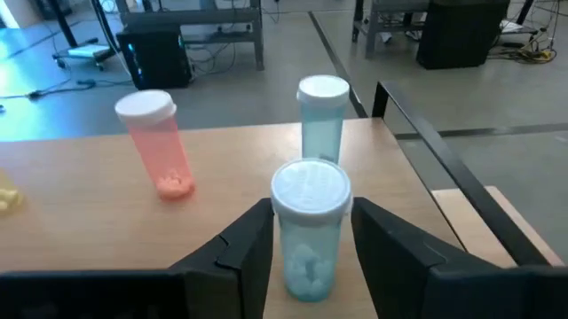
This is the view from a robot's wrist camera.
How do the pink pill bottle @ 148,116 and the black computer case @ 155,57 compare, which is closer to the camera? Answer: The pink pill bottle
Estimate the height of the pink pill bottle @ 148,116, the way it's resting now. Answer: 0.062 metres
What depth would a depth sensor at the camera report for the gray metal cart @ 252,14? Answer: 2.763 metres
